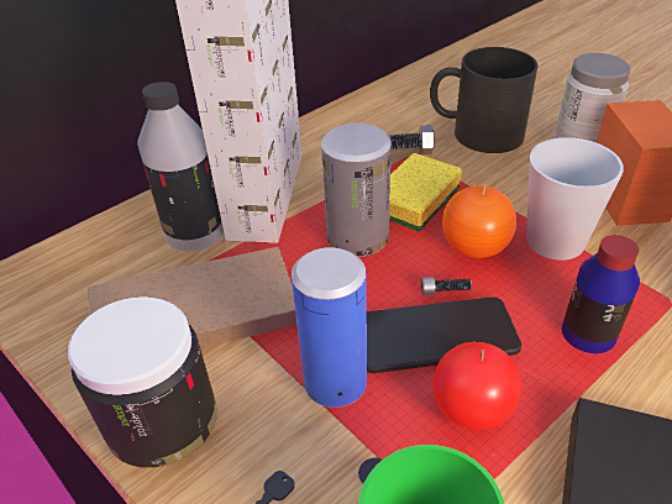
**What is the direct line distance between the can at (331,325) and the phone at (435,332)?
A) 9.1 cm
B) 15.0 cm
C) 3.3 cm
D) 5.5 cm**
B) 15.0 cm

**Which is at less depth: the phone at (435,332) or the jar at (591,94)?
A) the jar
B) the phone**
B) the phone

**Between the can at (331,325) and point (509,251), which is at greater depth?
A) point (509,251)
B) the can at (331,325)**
A) point (509,251)

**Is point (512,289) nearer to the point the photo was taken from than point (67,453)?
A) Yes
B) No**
A) Yes

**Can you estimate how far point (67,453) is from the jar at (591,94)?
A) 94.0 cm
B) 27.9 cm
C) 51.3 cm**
A) 94.0 cm

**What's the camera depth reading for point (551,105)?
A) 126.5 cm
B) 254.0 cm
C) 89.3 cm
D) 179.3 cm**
C) 89.3 cm

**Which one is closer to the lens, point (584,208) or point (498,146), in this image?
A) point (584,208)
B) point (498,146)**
A) point (584,208)

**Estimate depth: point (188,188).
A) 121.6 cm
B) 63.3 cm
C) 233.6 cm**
B) 63.3 cm

